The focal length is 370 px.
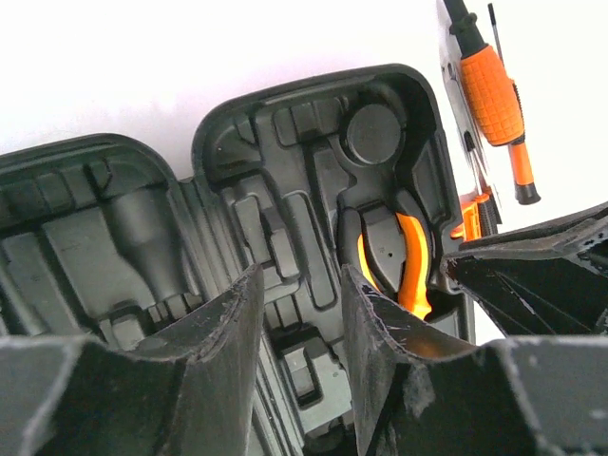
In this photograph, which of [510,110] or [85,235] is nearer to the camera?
[85,235]

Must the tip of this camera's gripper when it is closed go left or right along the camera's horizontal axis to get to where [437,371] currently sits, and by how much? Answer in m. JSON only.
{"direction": "right", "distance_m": 0.018}

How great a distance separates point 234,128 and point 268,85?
3.3cm

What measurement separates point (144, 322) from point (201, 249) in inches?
1.96

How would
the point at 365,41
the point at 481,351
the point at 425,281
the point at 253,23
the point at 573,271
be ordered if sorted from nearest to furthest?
the point at 481,351 < the point at 573,271 < the point at 253,23 < the point at 365,41 < the point at 425,281

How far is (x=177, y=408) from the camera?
0.056m

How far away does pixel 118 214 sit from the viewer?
177mm

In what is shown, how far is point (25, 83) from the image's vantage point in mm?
174

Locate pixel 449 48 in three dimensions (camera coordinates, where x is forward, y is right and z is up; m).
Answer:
(0.242, 0.094, 0.119)

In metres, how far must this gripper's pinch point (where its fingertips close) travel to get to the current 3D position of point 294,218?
0.076

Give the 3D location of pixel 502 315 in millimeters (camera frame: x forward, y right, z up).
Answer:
(186, 99, -44)

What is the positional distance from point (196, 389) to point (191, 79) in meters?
0.179

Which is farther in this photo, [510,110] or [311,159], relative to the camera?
[510,110]

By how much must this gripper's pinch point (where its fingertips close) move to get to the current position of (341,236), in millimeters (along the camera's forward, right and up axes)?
(81, 24, 14)

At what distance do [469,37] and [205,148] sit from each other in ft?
0.601

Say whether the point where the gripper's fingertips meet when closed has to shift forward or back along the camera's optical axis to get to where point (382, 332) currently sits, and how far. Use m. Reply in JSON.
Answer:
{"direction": "back", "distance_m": 0.068}

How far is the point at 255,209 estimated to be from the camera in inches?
8.40

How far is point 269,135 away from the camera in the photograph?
0.211 m

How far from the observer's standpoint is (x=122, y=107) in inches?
7.42

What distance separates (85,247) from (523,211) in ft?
1.008

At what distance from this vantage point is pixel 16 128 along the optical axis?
6.94 inches

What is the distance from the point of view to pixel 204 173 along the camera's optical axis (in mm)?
191

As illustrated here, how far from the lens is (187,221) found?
191mm

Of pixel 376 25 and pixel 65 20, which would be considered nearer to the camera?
pixel 65 20

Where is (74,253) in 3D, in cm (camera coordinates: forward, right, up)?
(18.3, -11.6, -1.2)

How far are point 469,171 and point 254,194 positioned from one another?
0.163 metres

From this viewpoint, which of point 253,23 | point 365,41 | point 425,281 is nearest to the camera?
point 253,23
